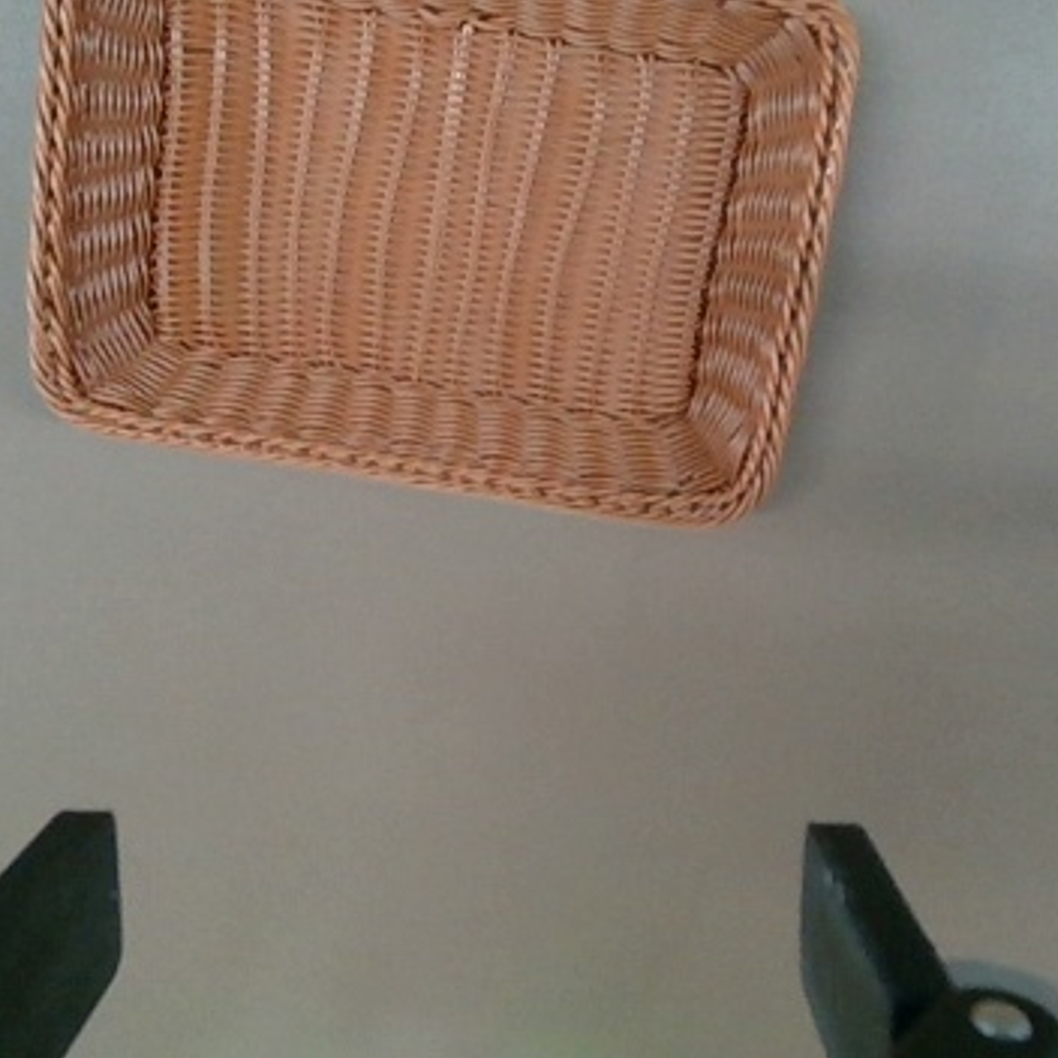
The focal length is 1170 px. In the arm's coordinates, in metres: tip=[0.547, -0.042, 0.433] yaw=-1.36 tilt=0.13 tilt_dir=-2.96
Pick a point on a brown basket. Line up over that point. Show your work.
Brown basket: pixel (422, 193)
Going straight down, the gripper lands at: (517, 385)
Offset right in the picture: about -0.043 m
Offset up in the picture: about 0.096 m
Picture right, in the arm's axes = (cos(yaw), sin(yaw)) = (cos(-1.36), sin(-1.36)) = (0.209, -0.978)
Picture up, in the arm's axes = (-sin(yaw), cos(yaw)) = (0.978, 0.209)
Move = offset right * picture right + offset up * picture up = -0.043 * (0.209, -0.978) + 0.096 * (0.978, 0.209) = (0.085, 0.062) m
Target = tip + move = (0.547, -0.042) + (0.085, 0.062) = (0.632, 0.020) m
Distance to move = sqrt(0.085^2 + 0.062^2) = 0.105 m
Lined up before moving (within 0.02 m)? 0.105 >= 0.02, so no
